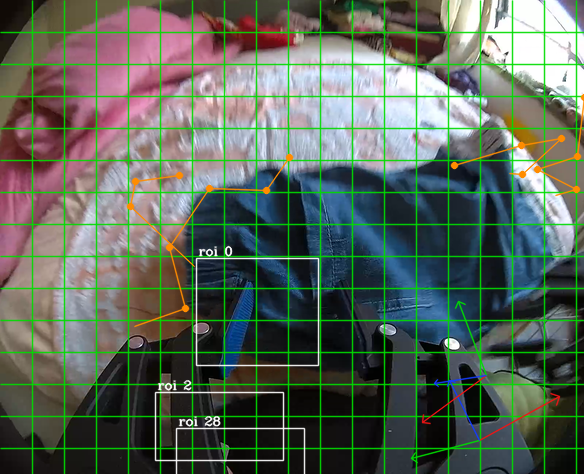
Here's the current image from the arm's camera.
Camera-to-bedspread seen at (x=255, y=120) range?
29.6cm
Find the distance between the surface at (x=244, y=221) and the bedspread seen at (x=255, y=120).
22.6cm
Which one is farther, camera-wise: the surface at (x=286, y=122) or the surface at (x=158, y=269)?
The surface at (x=286, y=122)
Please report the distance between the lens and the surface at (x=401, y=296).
12.7cm
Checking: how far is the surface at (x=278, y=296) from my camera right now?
11.9cm
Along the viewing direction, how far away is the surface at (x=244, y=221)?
13.4cm
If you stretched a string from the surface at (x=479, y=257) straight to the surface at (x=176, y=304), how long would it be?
26.9cm
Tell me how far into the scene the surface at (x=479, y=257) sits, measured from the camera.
15.5cm
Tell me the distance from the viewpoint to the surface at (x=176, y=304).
15.7cm
